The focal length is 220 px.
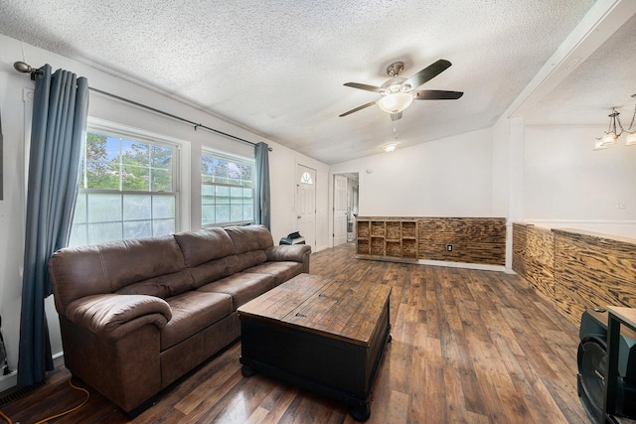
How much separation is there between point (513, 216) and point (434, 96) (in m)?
3.09

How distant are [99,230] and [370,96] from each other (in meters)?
3.18

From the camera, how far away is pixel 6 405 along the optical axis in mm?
1369

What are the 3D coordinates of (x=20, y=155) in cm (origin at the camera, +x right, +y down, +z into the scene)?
(-209, -40, 158)

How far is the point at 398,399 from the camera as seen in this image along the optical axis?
4.57 feet

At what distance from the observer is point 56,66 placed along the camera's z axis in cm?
172

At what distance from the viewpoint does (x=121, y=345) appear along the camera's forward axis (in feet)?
4.03

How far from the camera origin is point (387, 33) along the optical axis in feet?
5.80

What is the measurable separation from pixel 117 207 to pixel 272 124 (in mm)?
2176

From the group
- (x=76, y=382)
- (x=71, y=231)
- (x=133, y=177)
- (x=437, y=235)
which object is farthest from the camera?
(x=437, y=235)

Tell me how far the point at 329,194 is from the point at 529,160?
14.7ft

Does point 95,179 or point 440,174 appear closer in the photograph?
point 95,179

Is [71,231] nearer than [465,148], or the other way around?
[71,231]

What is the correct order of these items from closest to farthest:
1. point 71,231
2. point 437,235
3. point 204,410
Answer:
point 204,410
point 71,231
point 437,235

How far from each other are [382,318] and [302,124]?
9.55 ft

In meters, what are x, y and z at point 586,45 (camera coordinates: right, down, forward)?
(2.34, -1.45, 1.96)

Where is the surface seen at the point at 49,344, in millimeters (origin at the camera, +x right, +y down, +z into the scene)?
(-1931, 949, 1615)

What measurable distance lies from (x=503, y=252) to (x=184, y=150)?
5495 millimetres

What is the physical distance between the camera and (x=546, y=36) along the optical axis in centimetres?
202

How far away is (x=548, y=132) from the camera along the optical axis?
4.54 m

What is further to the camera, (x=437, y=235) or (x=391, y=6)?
(x=437, y=235)

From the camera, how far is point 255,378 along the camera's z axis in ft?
5.22

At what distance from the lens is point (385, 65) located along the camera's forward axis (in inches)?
85.7
